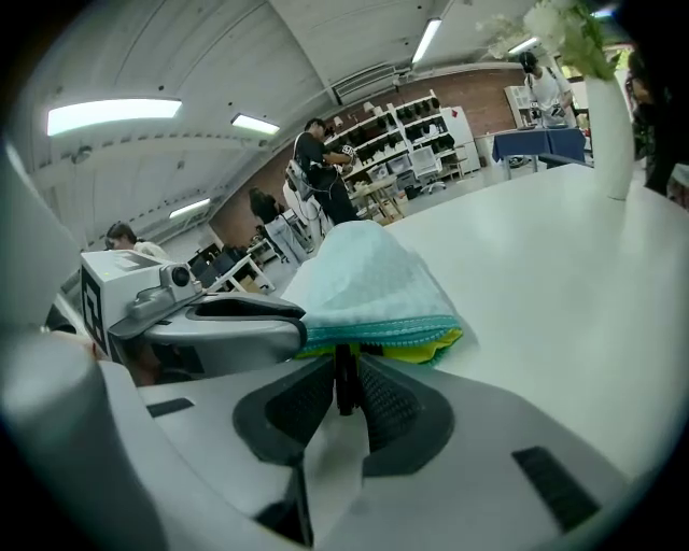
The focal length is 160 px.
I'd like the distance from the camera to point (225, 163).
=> Roughly 2.82 meters
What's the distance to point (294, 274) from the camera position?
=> Roughly 2.88 meters
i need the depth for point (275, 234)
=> Roughly 2.70 meters
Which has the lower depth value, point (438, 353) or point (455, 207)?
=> Point (438, 353)
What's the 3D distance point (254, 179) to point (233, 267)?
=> Roughly 2.99 meters
